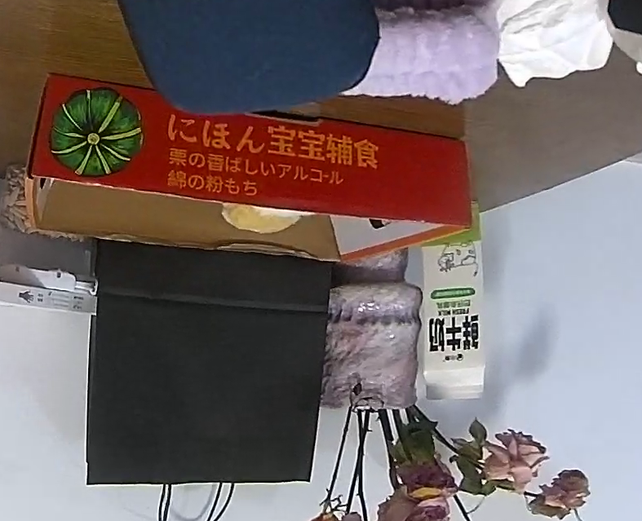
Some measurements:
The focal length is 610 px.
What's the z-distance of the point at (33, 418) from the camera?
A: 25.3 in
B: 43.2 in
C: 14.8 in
A
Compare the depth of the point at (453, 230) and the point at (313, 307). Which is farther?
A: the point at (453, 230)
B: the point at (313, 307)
B
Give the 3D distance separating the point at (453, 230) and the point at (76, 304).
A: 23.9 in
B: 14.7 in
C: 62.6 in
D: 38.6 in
B
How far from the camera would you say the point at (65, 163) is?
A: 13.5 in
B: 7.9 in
A
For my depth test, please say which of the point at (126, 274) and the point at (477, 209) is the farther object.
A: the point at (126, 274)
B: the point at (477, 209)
B
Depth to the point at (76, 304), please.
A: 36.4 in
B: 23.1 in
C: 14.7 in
B
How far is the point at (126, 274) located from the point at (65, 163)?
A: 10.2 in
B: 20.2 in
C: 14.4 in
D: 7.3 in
A
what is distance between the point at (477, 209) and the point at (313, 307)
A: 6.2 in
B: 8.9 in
B
